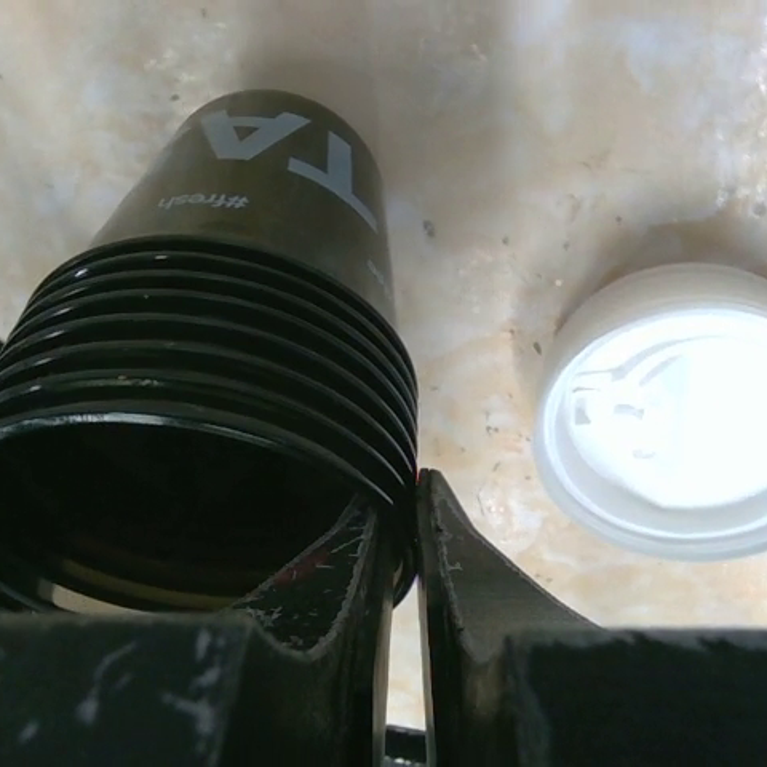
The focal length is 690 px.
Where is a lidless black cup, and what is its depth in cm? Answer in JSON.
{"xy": [187, 422], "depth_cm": 10.8}
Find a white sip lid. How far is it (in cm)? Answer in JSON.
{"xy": [700, 443], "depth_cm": 21.4}
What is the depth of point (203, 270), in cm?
13.0
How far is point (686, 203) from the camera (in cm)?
20.7
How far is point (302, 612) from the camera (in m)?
0.075
